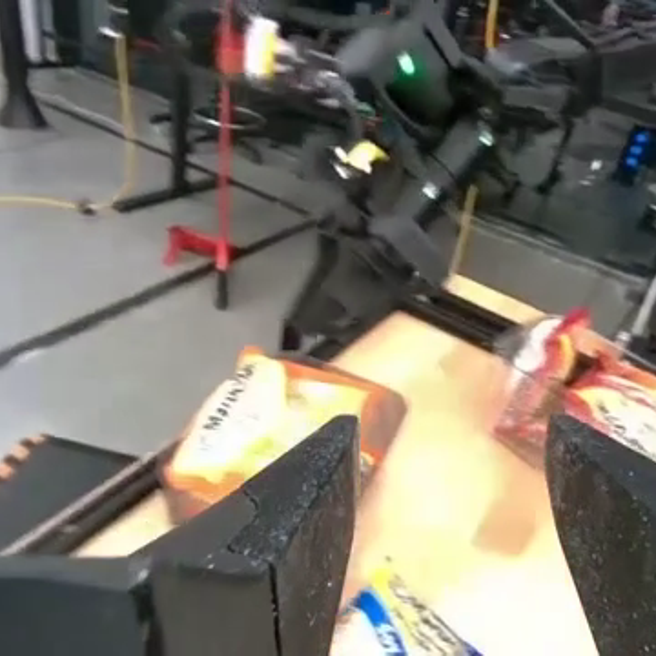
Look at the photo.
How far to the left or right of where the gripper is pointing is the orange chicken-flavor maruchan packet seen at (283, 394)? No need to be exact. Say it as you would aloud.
One hundred two millimetres to the left.
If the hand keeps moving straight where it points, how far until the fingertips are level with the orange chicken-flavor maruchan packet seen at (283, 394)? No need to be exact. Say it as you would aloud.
Three hundred thirty-six millimetres.
